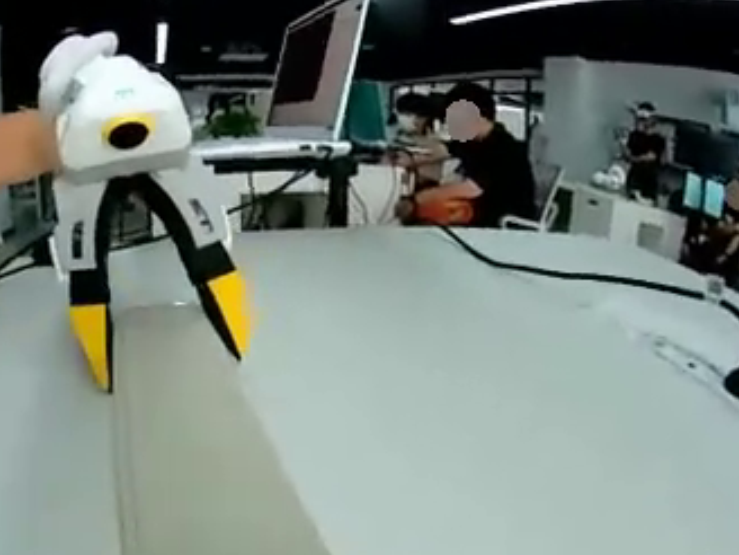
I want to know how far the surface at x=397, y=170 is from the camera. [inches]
About 88.2 in

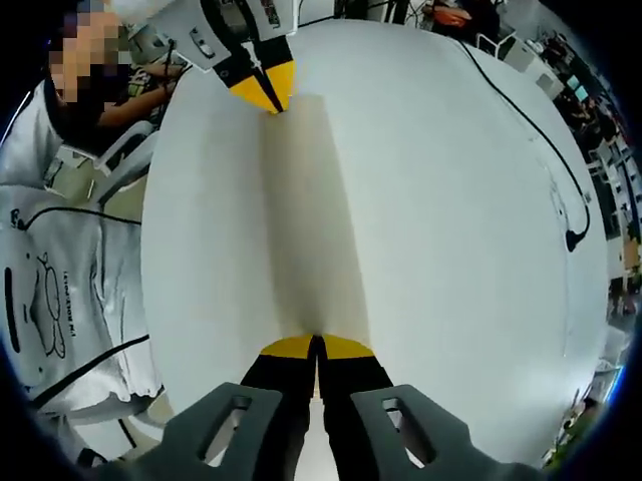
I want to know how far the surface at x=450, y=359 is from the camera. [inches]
About 5.5 in

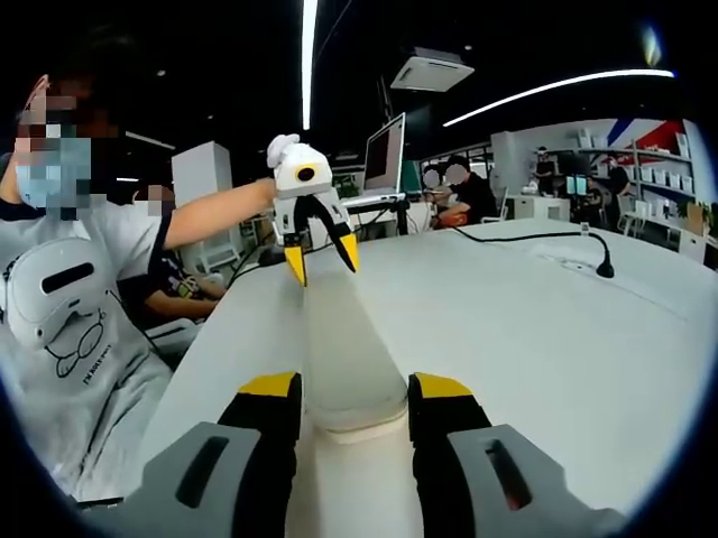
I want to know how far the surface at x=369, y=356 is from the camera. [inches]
About 5.3 in

